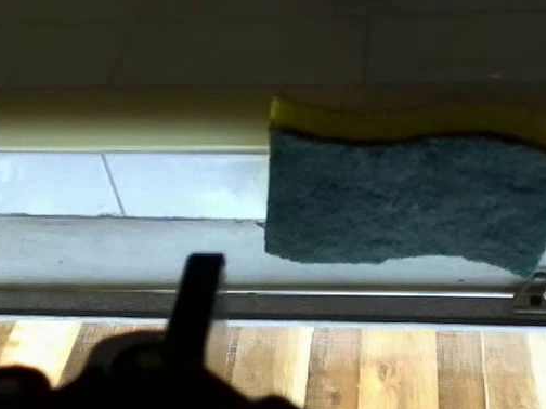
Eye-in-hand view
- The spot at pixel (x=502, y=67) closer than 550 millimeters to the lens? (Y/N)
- Y.
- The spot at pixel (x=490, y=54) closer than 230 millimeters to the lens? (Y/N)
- N.
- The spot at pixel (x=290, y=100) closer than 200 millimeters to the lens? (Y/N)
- N.
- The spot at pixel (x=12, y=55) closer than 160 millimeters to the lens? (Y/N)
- N.
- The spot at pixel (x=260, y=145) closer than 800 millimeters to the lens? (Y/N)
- Y.
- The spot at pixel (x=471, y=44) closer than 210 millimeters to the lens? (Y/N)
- N.
